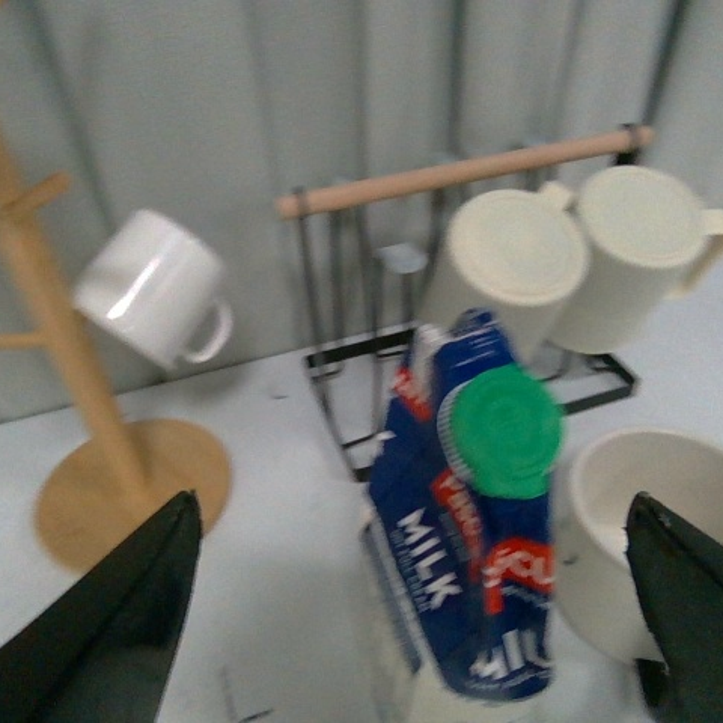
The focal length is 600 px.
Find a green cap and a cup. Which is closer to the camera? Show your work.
Green cap: at (505, 417), depth ≈ 15.2 cm
Cup: at (151, 289), depth ≈ 30.9 cm
Depths: 15.2 < 30.9
Closer to the camera: green cap
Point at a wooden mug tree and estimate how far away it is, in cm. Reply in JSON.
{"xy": [133, 466], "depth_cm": 37.4}
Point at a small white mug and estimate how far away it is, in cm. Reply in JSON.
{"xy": [652, 237], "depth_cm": 32.7}
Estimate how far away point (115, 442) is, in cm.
35.6
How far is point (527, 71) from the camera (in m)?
0.381
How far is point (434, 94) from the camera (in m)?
0.385
